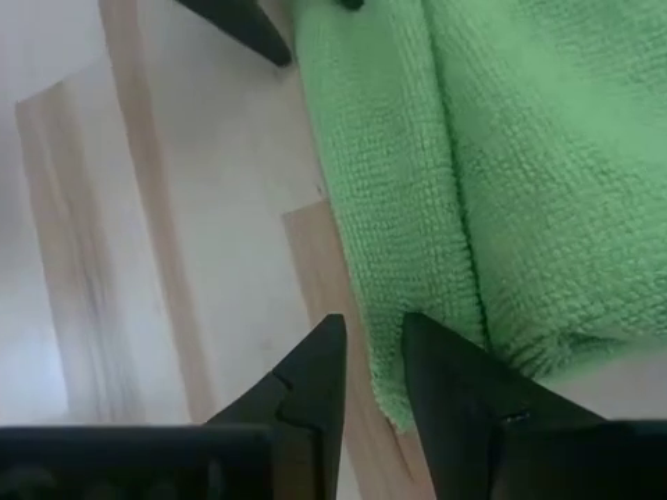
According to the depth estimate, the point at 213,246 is 131mm from the camera.
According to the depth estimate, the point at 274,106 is 129mm from the camera.
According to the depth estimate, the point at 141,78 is 144mm from the camera.
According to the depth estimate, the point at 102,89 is 148mm from the camera.
